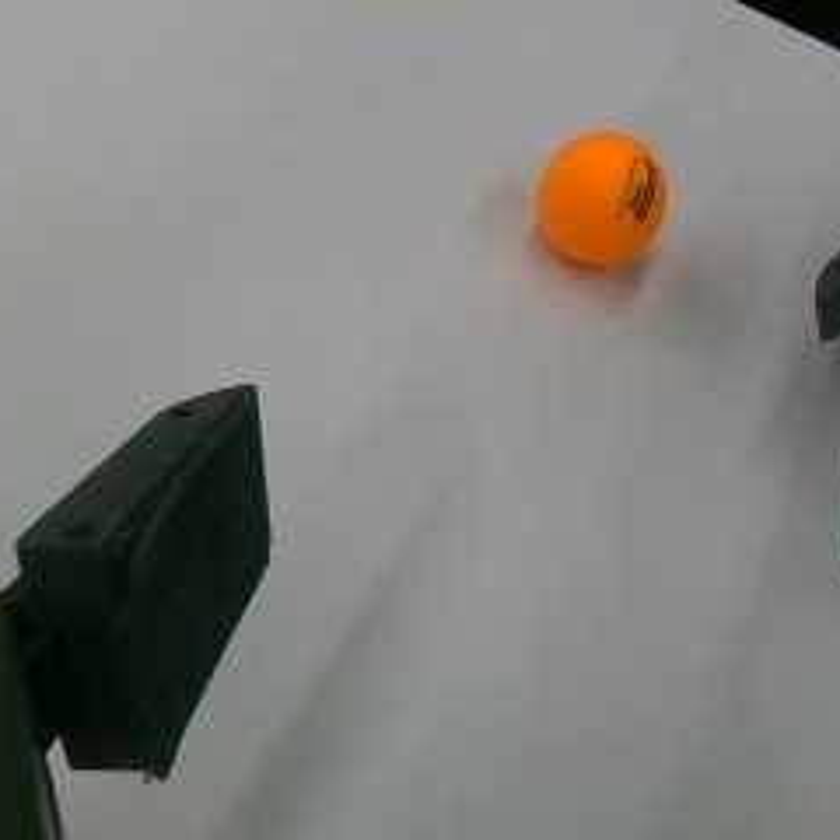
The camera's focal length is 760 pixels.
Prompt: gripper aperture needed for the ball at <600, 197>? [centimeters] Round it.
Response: A gripper closing on the ball at <600, 197> needs an opening of about 4 centimeters.

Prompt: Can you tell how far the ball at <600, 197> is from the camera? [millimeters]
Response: The camera sees the ball at <600, 197> at a depth of 218 millimeters.

